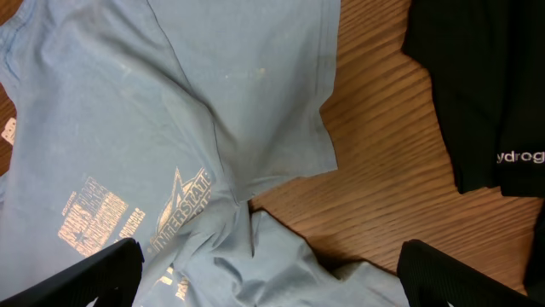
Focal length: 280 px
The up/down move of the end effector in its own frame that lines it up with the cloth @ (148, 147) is 1.5 in down.
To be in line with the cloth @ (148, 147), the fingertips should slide 4.7 in to the left.
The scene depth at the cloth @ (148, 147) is 10.6 in.
